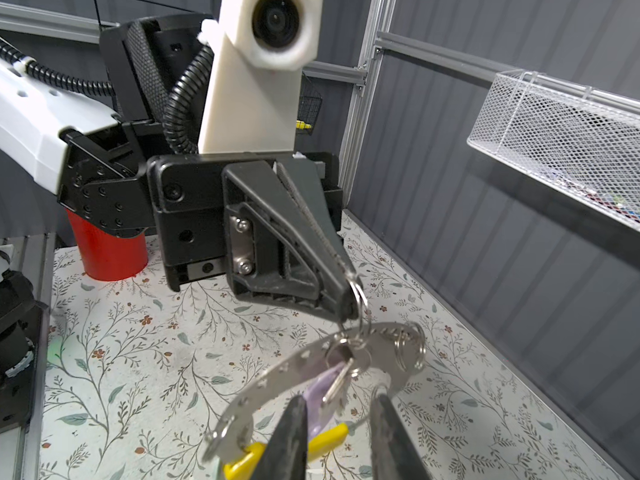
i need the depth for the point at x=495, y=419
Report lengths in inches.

Roughly 19.6 inches.

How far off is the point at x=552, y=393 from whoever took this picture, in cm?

It's about 56.3 centimeters away.

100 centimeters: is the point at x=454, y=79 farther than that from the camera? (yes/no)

No

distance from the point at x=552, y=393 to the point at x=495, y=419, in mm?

Around 167 millimeters, point to point.

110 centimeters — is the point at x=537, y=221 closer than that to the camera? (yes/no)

Yes

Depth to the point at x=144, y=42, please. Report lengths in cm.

The point at x=144, y=42 sits about 17.7 centimeters away.

